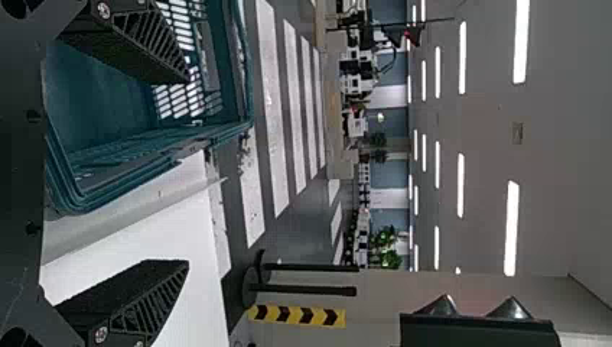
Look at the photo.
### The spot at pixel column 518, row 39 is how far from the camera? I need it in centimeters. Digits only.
345.9

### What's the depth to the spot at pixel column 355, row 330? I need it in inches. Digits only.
93.8

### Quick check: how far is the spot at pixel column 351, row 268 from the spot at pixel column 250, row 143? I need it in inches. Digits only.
55.4

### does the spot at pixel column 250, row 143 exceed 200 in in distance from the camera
Nope

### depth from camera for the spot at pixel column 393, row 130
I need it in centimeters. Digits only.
1165.7

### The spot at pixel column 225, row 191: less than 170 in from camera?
Yep

